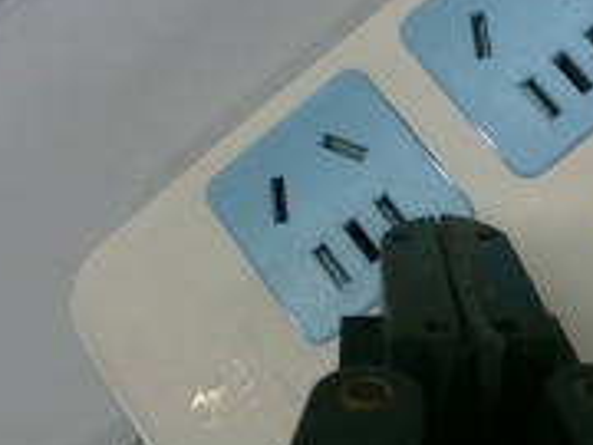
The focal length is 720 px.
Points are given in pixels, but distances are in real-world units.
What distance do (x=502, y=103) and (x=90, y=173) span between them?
0.098 metres

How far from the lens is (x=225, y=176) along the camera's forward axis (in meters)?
0.124

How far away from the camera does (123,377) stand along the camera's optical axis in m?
0.125

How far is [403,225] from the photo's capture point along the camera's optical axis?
0.113 m

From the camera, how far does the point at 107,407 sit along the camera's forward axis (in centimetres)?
15.9

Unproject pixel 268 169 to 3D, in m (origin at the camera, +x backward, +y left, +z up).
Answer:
(-0.122, 0.004, 0.009)

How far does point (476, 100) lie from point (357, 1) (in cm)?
5.3

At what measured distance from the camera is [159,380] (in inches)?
4.85

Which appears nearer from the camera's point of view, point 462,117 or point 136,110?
point 462,117

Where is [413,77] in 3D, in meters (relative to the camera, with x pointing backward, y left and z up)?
(-0.116, -0.019, 0.024)

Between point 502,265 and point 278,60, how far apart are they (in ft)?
0.292

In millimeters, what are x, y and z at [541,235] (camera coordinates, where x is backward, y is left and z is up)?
(-106, -38, -2)

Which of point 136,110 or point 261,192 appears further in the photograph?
point 136,110

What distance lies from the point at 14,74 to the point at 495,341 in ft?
0.481

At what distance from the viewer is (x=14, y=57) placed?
18.0 cm

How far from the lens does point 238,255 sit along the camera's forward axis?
0.122 metres

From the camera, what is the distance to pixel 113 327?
0.127 metres

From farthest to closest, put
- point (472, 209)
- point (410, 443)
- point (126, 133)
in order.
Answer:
point (126, 133)
point (472, 209)
point (410, 443)

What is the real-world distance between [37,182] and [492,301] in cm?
12.6

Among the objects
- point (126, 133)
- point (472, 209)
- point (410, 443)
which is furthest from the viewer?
point (126, 133)

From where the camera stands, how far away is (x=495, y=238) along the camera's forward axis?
10.3 cm

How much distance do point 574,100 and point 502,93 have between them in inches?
0.44

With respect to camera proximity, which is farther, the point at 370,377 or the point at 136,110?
the point at 136,110
